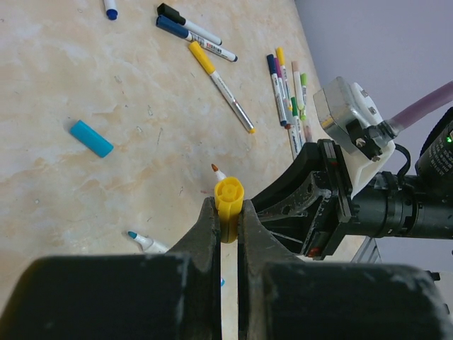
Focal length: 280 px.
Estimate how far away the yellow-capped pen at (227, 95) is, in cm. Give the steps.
Actual span ~ 13.9 cm
Endpoints: (191, 43), (254, 132)
Apparent span = sqrt((254 - 191)**2 + (132 - 43)**2) = 109 px
Depth = focal length * actual span / apparent span = 280 * 13.9 / 109 = 35.7 cm
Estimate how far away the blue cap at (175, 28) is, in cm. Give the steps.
Actual span ~ 4.0 cm
Endpoints: (156, 19), (187, 35)
Apparent span = sqrt((187 - 156)**2 + (35 - 19)**2) = 35 px
Depth = focal length * actual span / apparent span = 280 * 4.0 / 35 = 32.0 cm
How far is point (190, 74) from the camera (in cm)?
32.5
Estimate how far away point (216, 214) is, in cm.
11.8
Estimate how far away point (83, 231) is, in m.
0.190
